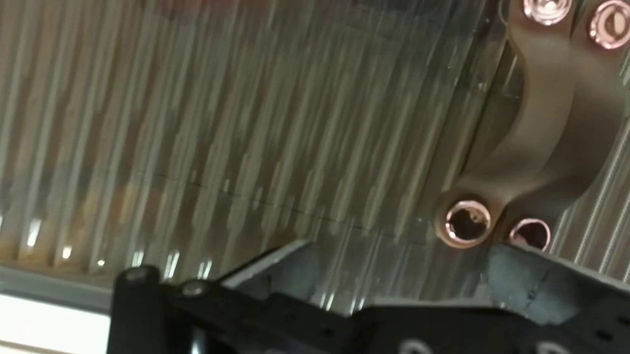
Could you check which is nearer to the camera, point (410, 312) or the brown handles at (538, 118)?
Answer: Point (410, 312)
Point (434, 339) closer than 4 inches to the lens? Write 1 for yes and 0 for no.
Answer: 1
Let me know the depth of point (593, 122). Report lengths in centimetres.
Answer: Approximately 13.0 centimetres
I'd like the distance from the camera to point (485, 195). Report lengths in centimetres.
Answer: Approximately 13.0 centimetres
